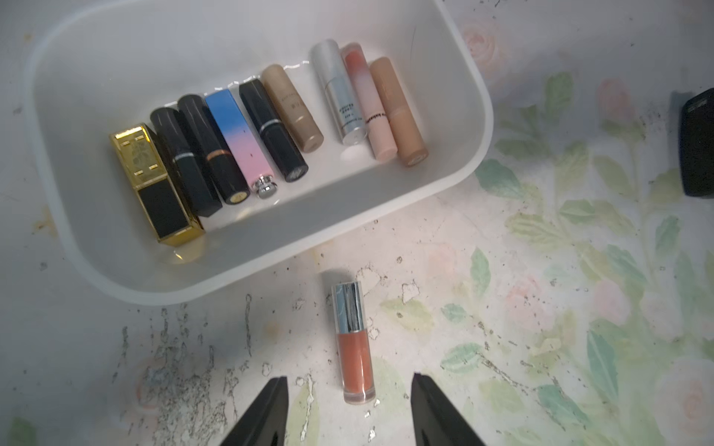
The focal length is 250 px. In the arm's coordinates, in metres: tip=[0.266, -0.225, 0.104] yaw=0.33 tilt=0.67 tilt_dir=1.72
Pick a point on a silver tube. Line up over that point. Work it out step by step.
Silver tube: at (340, 91)
Going straight down, the gripper lands at: (331, 336)
Error right in the picture ≈ 0.004 m
Error up in the picture ≈ 0.177 m
Picture right, in the arm's axes = (cos(yaw), sin(yaw)) = (cos(0.33), sin(0.33)) = (0.946, 0.324)
Picture up, in the arm's axes = (-sin(yaw), cos(yaw)) = (-0.324, 0.946)
Move = error right * picture right + error up * picture up = 0.004 * (0.946, 0.324) + 0.177 * (-0.324, 0.946) = (-0.054, 0.169) m
Target = tip + move = (0.266, -0.225) + (-0.054, 0.169) = (0.212, -0.056) m
Length of the move = sqrt((-0.054)^2 + 0.169^2) = 0.177 m
Already lined up (within 0.02 m)? 0.177 >= 0.02, so no
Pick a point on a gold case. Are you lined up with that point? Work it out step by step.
Gold case: at (150, 181)
Going straight down, the gripper lands at: (331, 336)
Error right in the picture ≈ -0.123 m
Error up in the picture ≈ 0.099 m
Picture right, in the arm's axes = (cos(yaw), sin(yaw)) = (cos(0.33), sin(0.33)) = (0.946, 0.324)
Picture up, in the arm's axes = (-sin(yaw), cos(yaw)) = (-0.324, 0.946)
Move = error right * picture right + error up * picture up = -0.123 * (0.946, 0.324) + 0.099 * (-0.324, 0.946) = (-0.148, 0.054) m
Target = tip + move = (0.266, -0.225) + (-0.148, 0.054) = (0.118, -0.171) m
Length of the move = sqrt((-0.148)^2 + 0.054^2) = 0.158 m
Lined up (within 0.02 m)? 0.158 >= 0.02, so no
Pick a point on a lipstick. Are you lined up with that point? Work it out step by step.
Lipstick: at (354, 340)
Going straight down, the gripper lands at: (331, 336)
Error right in the picture ≈ 0.014 m
Error up in the picture ≈ 0.001 m
Picture right, in the arm's axes = (cos(yaw), sin(yaw)) = (cos(0.33), sin(0.33)) = (0.946, 0.324)
Picture up, in the arm's axes = (-sin(yaw), cos(yaw)) = (-0.324, 0.946)
Move = error right * picture right + error up * picture up = 0.014 * (0.946, 0.324) + 0.001 * (-0.324, 0.946) = (0.013, 0.005) m
Target = tip + move = (0.266, -0.225) + (0.013, 0.005) = (0.279, -0.220) m
Length of the move = sqrt(0.013^2 + 0.005^2) = 0.014 m
Lined up (within 0.02 m)? 0.014 < 0.02, so yes
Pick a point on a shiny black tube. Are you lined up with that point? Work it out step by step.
Shiny black tube: at (185, 166)
Going straight down, the gripper lands at: (331, 336)
Error right in the picture ≈ -0.104 m
Error up in the picture ≈ 0.111 m
Picture right, in the arm's axes = (cos(yaw), sin(yaw)) = (cos(0.33), sin(0.33)) = (0.946, 0.324)
Picture up, in the arm's axes = (-sin(yaw), cos(yaw)) = (-0.324, 0.946)
Move = error right * picture right + error up * picture up = -0.104 * (0.946, 0.324) + 0.111 * (-0.324, 0.946) = (-0.134, 0.071) m
Target = tip + move = (0.266, -0.225) + (-0.134, 0.071) = (0.132, -0.154) m
Length of the move = sqrt((-0.134)^2 + 0.071^2) = 0.152 m
Lined up (within 0.02 m)? 0.152 >= 0.02, so no
